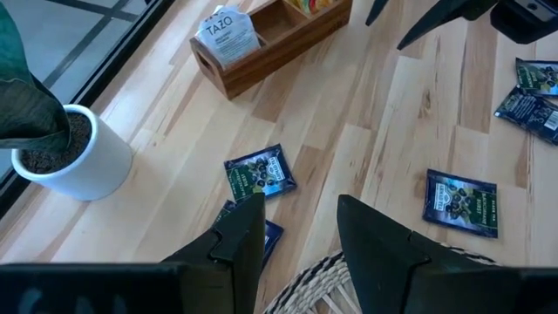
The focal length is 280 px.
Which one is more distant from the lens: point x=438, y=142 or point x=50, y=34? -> Point x=50, y=34
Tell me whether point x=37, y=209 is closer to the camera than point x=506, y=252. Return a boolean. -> False
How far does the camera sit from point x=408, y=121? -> 37.4cm
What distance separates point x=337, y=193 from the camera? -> 33.7cm
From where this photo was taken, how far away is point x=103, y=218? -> 34.1cm
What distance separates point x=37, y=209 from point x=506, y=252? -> 54.9cm
